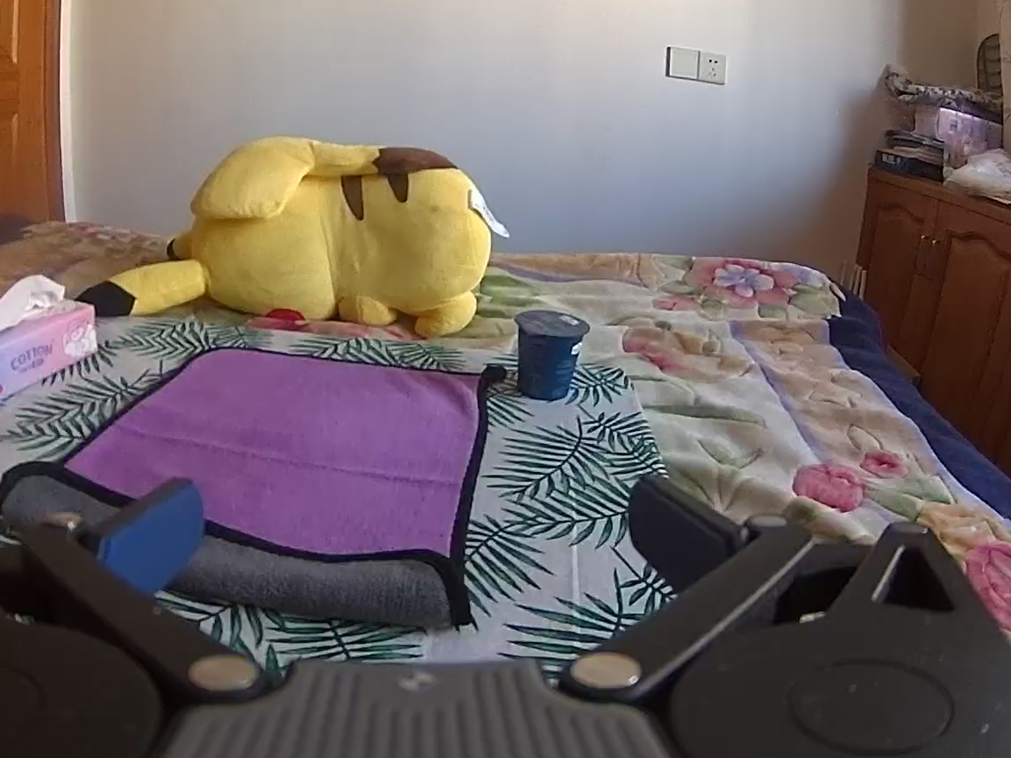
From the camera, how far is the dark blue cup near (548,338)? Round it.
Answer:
0.55 m
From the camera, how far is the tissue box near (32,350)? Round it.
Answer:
0.52 m
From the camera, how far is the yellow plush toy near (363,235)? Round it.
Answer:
0.77 m
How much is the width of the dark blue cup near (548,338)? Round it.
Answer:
0.05 m
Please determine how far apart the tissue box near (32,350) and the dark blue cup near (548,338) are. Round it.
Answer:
0.47 m
